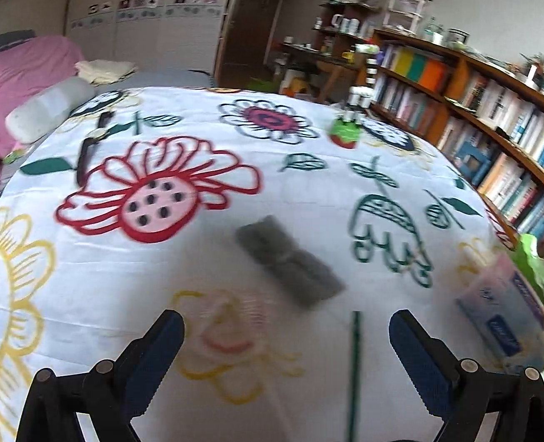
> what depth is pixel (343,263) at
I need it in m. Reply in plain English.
Seen from the camera, pixel (343,263) lies at a depth of 0.200 m.
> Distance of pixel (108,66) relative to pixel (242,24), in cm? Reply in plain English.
The vector from pixel (242,24) to pixel (108,66) has a length of 332.9 cm.
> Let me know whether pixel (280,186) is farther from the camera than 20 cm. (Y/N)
Y.
